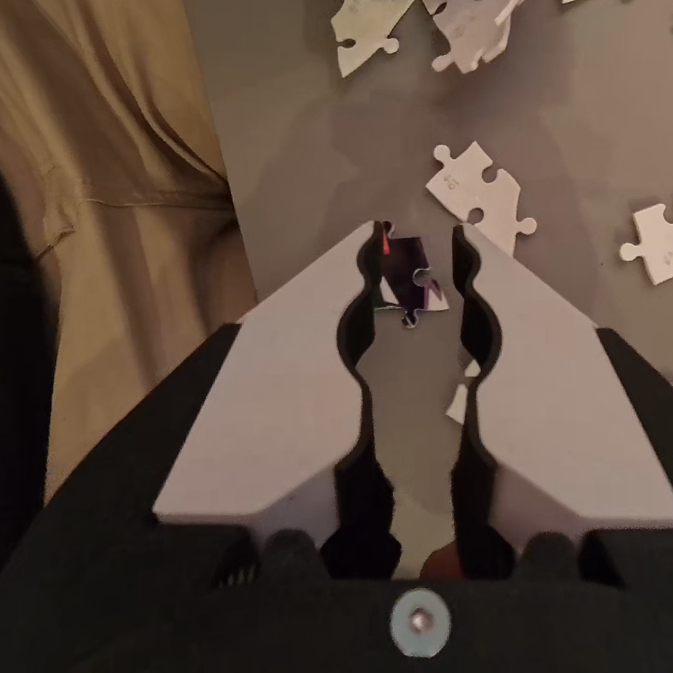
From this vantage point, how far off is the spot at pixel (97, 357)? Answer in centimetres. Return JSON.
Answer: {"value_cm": 23.2}
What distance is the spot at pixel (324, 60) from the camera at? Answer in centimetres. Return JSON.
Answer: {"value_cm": 18.6}
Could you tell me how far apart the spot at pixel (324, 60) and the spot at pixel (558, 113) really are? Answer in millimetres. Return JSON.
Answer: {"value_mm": 92}
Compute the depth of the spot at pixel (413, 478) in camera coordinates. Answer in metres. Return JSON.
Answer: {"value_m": 0.184}
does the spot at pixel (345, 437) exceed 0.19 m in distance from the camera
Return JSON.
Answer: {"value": false}
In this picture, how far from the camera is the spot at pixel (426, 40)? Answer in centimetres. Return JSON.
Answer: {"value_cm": 16.7}
